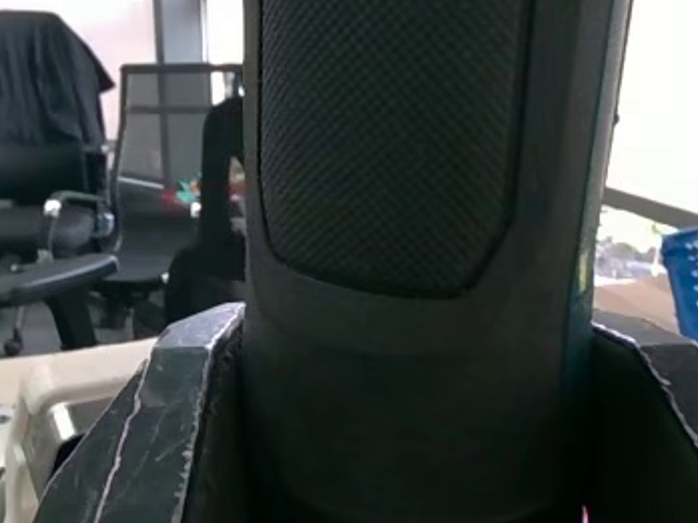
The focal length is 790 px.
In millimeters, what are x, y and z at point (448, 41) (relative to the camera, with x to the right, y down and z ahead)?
(8, -17, 60)

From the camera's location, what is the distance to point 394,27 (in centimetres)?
6.0

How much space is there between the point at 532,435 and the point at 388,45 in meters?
0.04

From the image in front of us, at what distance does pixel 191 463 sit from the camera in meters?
0.06

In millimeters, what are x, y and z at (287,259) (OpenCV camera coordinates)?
(-5, 0, 69)

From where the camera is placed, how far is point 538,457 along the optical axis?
7.5cm

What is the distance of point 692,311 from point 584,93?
631mm

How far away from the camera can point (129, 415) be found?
0.231ft

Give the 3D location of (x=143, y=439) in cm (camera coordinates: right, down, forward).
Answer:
(-1.7, 1.5, 6.7)

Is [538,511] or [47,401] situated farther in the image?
[47,401]

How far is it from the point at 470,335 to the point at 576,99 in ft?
0.07

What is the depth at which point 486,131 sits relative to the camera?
0.06m

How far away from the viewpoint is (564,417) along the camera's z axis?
0.248 feet

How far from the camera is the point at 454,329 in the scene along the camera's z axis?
6.7cm

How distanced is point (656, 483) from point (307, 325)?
0.03 m

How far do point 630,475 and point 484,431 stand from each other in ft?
0.05

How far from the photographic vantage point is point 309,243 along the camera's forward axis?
68 millimetres

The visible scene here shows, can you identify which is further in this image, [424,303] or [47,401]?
[47,401]

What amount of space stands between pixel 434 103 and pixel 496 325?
20 millimetres

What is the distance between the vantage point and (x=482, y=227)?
0.06m
